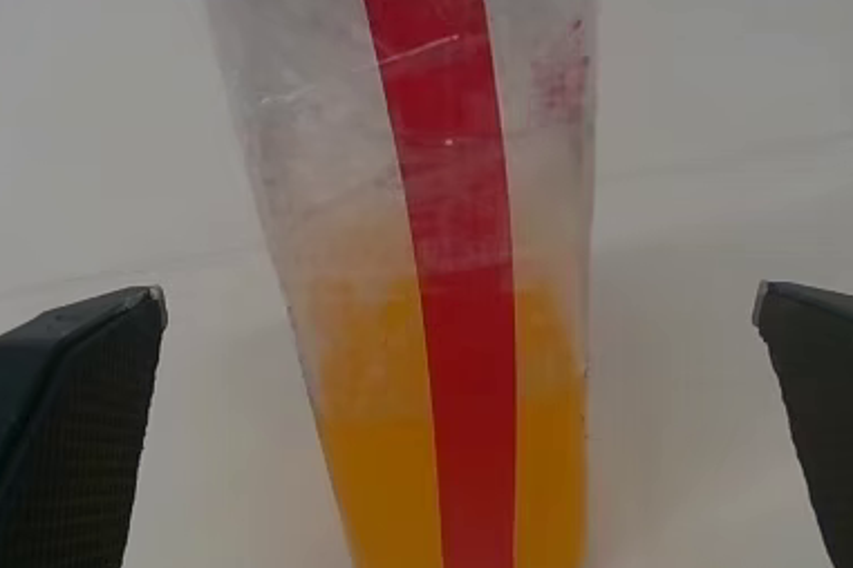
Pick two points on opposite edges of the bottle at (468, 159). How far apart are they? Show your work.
True span ≈ 4.2 cm
Edges: (247, 159), (592, 159)
Span in the image = 592 - 247 = 345 px
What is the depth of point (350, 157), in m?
0.11
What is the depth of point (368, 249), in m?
0.11
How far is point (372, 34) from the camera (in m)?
0.10
